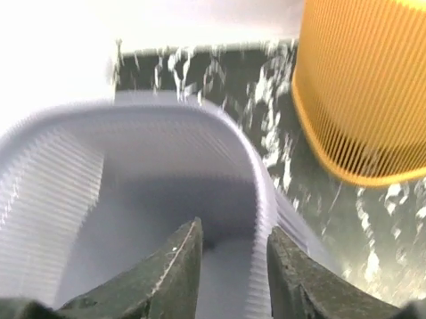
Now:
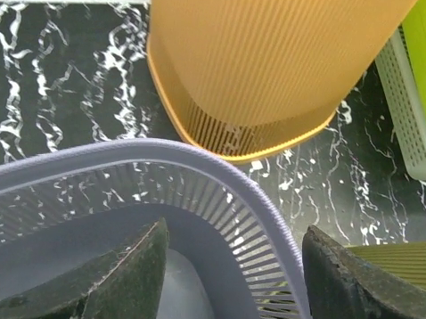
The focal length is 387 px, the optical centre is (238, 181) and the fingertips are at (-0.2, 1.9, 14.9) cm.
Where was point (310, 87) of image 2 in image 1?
out of view
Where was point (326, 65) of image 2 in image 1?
out of view
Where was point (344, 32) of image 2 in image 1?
out of view
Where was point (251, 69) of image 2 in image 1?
[385, 86]
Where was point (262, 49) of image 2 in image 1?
[395, 66]
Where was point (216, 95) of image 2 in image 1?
[351, 113]
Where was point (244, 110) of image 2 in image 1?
[382, 129]
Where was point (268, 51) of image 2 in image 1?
[402, 68]
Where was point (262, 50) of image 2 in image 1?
[395, 67]
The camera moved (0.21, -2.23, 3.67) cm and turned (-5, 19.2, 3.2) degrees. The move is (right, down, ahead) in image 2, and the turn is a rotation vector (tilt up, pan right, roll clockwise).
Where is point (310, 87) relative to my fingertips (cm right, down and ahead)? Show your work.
In image 1: out of view, so can't triangulate
Estimated depth ≈ 37.5 cm
Right of the camera = (x − centre x) × depth / focal length = (310 − 238) × 37.5 / 387 = 7.0 cm
Down from the camera = (y − centre y) × depth / focal length = (87 − 181) × 37.5 / 387 = -9.1 cm
Offset = (right, down, depth) − fingertips = (7.0, -9.1, 37.5) − (-0.2, 1.9, 14.9) = (7.2, -11.0, 22.6) cm
If I closed now, would that point be between the fingertips? no
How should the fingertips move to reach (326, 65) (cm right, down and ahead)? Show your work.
In image 1: out of view, so can't triangulate
Estimated depth ≈ 34.5 cm
Right of the camera = (x − centre x) × depth / focal length = (326 − 238) × 34.5 / 387 = 7.8 cm
Down from the camera = (y − centre y) × depth / focal length = (65 − 181) × 34.5 / 387 = -10.3 cm
Offset = (right, down, depth) − fingertips = (7.8, -10.3, 34.5) − (-0.2, 1.9, 14.9) = (8.0, -12.2, 19.6) cm
If I closed now, would that point be between the fingertips? no
